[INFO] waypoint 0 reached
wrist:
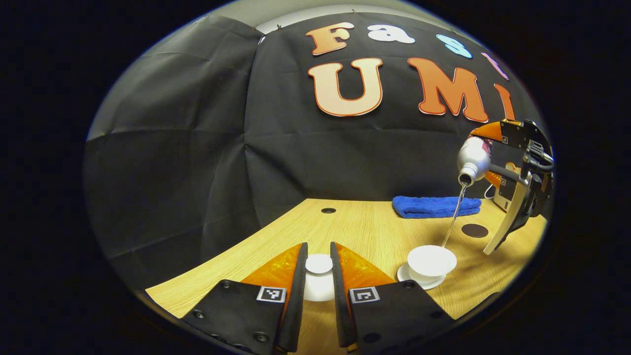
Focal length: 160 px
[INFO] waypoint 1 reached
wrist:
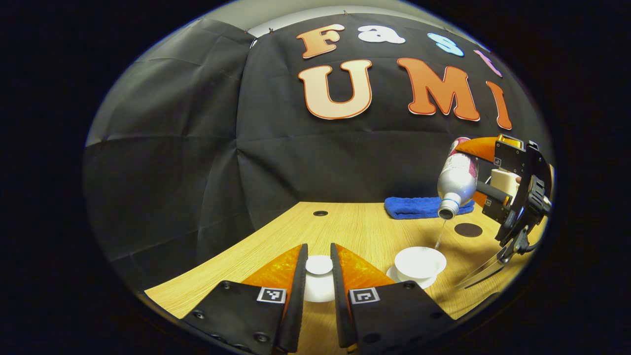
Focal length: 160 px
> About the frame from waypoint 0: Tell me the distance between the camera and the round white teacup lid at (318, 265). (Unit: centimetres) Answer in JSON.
{"result_cm": 10.5}
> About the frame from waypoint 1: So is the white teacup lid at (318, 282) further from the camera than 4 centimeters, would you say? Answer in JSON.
{"result": true}
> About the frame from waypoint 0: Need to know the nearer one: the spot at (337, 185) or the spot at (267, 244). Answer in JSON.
{"result": "spot at (267, 244)"}
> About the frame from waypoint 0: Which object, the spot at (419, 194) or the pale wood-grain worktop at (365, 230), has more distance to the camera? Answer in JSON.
{"result": "spot at (419, 194)"}
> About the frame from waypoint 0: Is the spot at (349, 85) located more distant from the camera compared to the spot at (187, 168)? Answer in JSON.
{"result": true}
